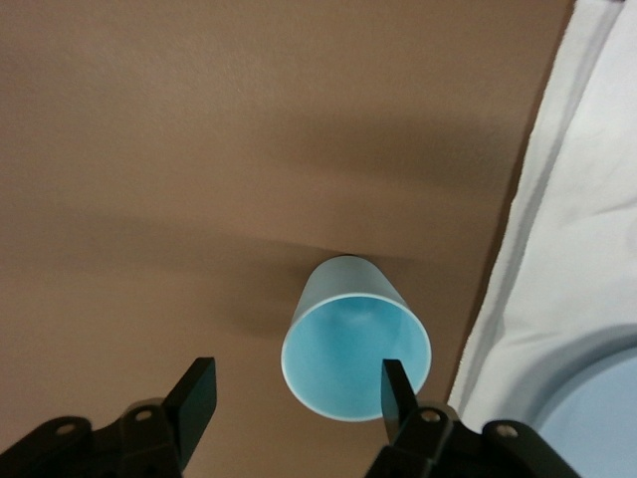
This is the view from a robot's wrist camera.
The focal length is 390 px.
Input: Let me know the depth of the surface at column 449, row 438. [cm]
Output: 10.4 centimetres
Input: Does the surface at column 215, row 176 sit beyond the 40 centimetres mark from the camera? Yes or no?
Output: no
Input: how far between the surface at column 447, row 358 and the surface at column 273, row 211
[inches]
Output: 6.8 inches
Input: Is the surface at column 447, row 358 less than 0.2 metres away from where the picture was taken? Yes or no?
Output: no
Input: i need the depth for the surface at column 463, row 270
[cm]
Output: 27.1 centimetres
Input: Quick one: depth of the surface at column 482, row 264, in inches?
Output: 10.6 inches
